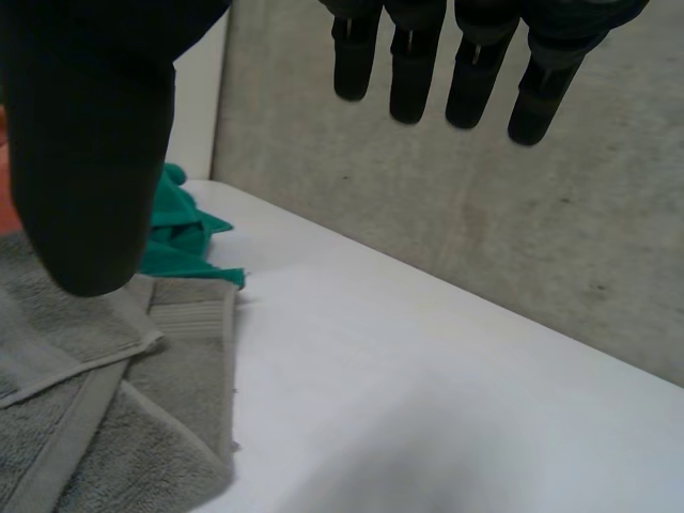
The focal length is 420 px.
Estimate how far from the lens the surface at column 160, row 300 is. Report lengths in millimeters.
I'd say 369 mm.
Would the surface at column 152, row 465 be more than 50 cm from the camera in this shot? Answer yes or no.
no
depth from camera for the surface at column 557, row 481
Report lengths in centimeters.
I'd say 30.1 cm.
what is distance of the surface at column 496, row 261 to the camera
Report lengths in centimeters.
Estimated at 60.5 cm.
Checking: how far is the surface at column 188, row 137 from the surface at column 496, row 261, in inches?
Best guess: 25.7 in.
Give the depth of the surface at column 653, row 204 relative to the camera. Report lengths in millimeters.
Roughly 485 mm.
